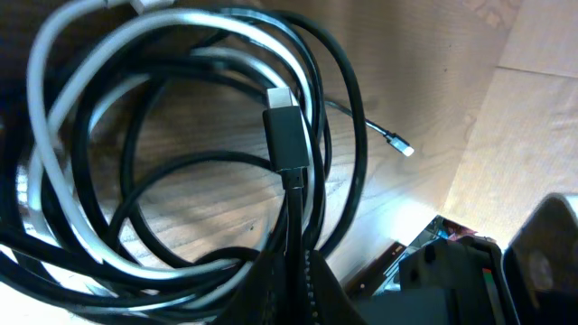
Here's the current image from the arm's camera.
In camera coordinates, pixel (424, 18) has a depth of 0.291 metres.
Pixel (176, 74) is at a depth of 0.118 metres.
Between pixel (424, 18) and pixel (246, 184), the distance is 0.252 metres.
